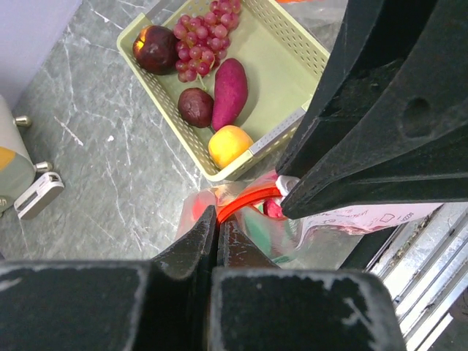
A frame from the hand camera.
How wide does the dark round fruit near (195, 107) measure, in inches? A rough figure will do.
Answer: About 2 inches
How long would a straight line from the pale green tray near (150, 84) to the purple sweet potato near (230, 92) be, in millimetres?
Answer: About 125 millimetres
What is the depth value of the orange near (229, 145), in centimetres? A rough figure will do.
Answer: About 38 centimetres
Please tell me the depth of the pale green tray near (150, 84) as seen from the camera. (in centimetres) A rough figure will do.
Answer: About 43 centimetres
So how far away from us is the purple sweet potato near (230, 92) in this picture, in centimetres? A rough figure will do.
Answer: About 41 centimetres
